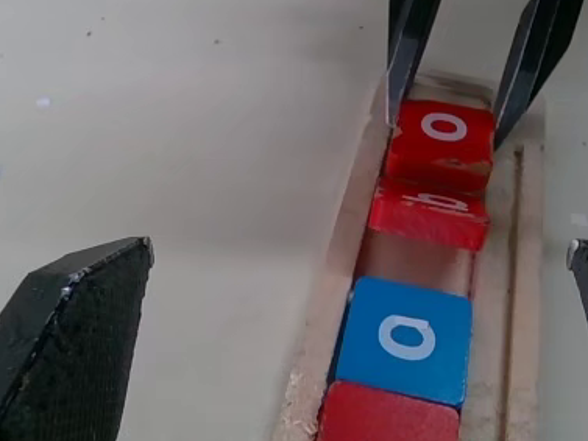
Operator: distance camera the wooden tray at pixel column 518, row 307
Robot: ~160 millimeters
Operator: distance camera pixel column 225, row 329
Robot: ~159 millimeters
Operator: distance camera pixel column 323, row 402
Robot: ~140 millimeters
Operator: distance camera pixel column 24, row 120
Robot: ~206 millimeters
